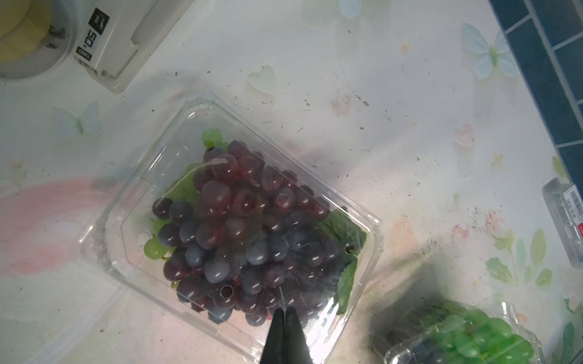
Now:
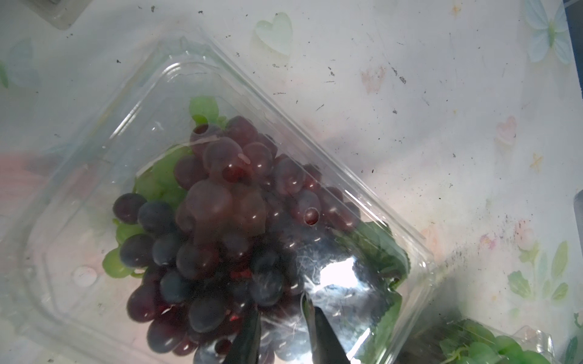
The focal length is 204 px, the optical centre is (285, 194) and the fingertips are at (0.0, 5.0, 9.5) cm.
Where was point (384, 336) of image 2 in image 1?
[345, 287]
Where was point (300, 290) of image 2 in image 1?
[282, 257]
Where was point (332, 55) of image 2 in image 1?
[306, 90]
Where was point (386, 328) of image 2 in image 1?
[346, 282]
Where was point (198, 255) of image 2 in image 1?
[210, 231]
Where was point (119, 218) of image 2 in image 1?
[156, 215]
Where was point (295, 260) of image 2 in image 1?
[279, 237]
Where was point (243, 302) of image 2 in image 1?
[241, 265]
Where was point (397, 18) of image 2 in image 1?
[357, 58]
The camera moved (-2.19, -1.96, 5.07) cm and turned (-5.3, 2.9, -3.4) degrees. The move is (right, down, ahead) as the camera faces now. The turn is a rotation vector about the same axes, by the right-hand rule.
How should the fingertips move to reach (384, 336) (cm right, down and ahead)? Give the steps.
Same point in image 1: (345, 287)
Lens distortion: small
With the camera's turn undone = (345, 287) rotated by (5.3, -2.9, 3.4) degrees = (327, 267)
Disparity in y = 267 - 336 = -69 px
Pixels from centre = 267 - 194 = 73 px
Depth = (focal length * move down - pixels from centre * move ahead) / disparity = (204 * (-1.96) - 73 * 5.07) / (-69) = (-399.84 - 370.11) / (-69) = -769.95 / (-69) = 11.2 cm
Right of the camera: about 5.5 cm
Down from the camera: about 7.2 cm
From the fingertips = (right, down, depth) - fingertips = (5.5, 7.2, 11.2) - (0.0, 5.0, 9.5) = (5.5, 2.2, 1.7) cm
Between the fingers? no
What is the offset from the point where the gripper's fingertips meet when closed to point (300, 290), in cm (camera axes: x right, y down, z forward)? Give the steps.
Same point in image 1: (282, 257)
Lens distortion: small
With the camera's turn undone = (282, 257) rotated by (5.3, -2.9, 3.4) degrees = (269, 236)
Disparity in y = 236 - 290 = -54 px
Pixels from centre = 236 - 194 = 42 px
Depth = (focal length * move down - pixels from centre * move ahead) / disparity = (204 * (-1.96) - 42 * 5.07) / (-54) = (-399.84 - 212.94) / (-54) = -612.78 / (-54) = 11.3 cm
Right of the camera: about 0.9 cm
Down from the camera: about 5.0 cm
From the fingertips = (right, down, depth) - fingertips = (0.9, 5.0, 11.3) - (0.0, 5.0, 9.5) = (0.9, 0.0, 1.8) cm
Between the fingers? no
